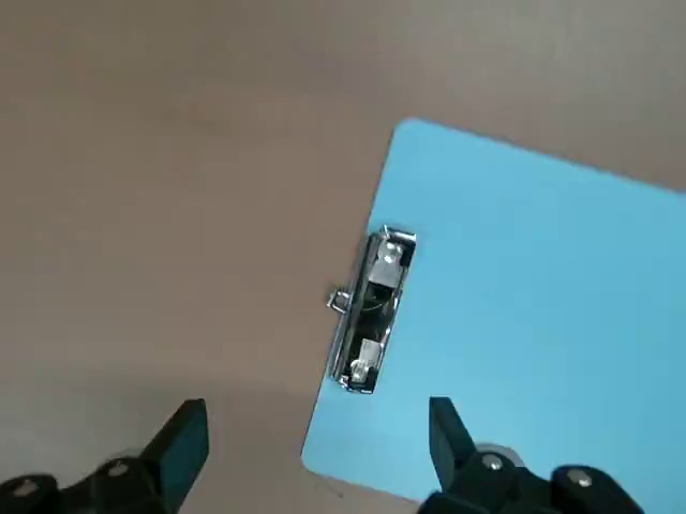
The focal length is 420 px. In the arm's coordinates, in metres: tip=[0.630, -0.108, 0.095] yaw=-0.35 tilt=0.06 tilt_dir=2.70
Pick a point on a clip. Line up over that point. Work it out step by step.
Clip: pixel (370, 310)
Spot straight below the gripper: (339, 335)
Offset right in the image ≈ 0.018 m
Offset up in the image ≈ 0.015 m
Image right, in the arm's axes = (cos(yaw), sin(yaw)) = (cos(-0.35), sin(-0.35)) = (0.939, -0.343)
Image up, in the arm's axes = (-sin(yaw), cos(yaw)) = (0.343, 0.939)
Move = offset right * image right + offset up * image up = 0.018 * (0.939, -0.343) + 0.015 * (0.343, 0.939) = (0.022, 0.008) m
New position = tip + move = (0.630, -0.108) + (0.022, 0.008) = (0.652, -0.100) m
Distance to move = sqrt(0.022^2 + 0.008^2) = 0.023 m
Lined up before the move (within 0.02 m)? 0.023 >= 0.02, so no
